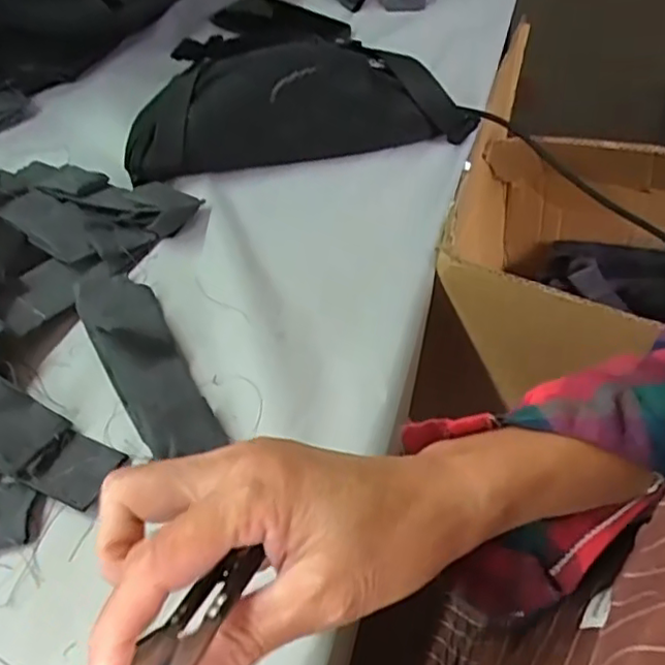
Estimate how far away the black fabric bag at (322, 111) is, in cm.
57.8
